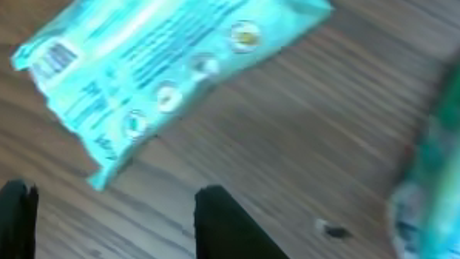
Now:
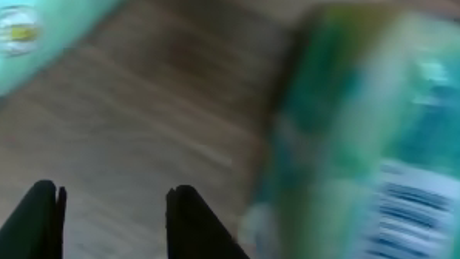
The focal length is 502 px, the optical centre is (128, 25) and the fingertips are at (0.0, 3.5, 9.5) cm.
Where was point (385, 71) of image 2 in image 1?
out of view
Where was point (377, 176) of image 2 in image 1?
out of view
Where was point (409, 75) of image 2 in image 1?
out of view
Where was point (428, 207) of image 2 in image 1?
out of view
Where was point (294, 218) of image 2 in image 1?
[433, 185]
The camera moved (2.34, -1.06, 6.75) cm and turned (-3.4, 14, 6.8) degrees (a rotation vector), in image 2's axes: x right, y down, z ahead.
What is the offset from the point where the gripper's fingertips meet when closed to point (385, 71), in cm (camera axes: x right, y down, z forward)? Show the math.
Match in image 1: out of view, so can't triangulate
Depth by eye ≈ 8.7 cm
Right of the camera = (x - centre x) * depth / focal length = (385 - 128) * 8.7 / 502 = 4.5 cm
Down from the camera = (y - centre y) * depth / focal length = (71 - 25) * 8.7 / 502 = 0.8 cm
From the fingertips = (right, down, depth) - fingertips = (4.5, 0.8, 8.7) - (0.0, 3.5, 9.5) = (4.5, -2.7, -0.8) cm
Is that point where the fingertips would close? no
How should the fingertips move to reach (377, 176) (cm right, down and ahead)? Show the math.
Match in image 1: out of view, so can't triangulate
Depth by eye ≈ 8.7 cm
Right of the camera = (x - centre x) * depth / focal length = (377 - 128) * 8.7 / 502 = 4.3 cm
Down from the camera = (y - centre y) * depth / focal length = (176 - 25) * 8.7 / 502 = 2.6 cm
From the fingertips = (right, down, depth) - fingertips = (4.3, 2.6, 8.7) - (0.0, 3.5, 9.5) = (4.3, -0.9, -0.8) cm
Is that point where the fingertips would close? maybe
